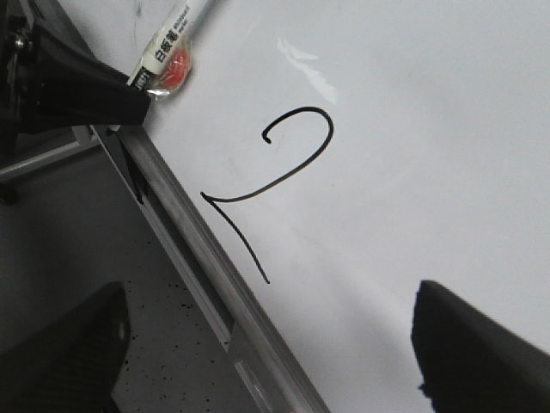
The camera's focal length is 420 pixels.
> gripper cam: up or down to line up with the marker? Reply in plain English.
Aiming the end effector at the marker requires, in the camera image, a move up.
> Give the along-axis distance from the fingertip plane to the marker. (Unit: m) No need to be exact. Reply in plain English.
Only counting the approach direction, the marker is forward of the fingertip plane by 0.20 meters.
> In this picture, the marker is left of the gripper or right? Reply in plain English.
To grasp the marker, the jaws have to slide left.
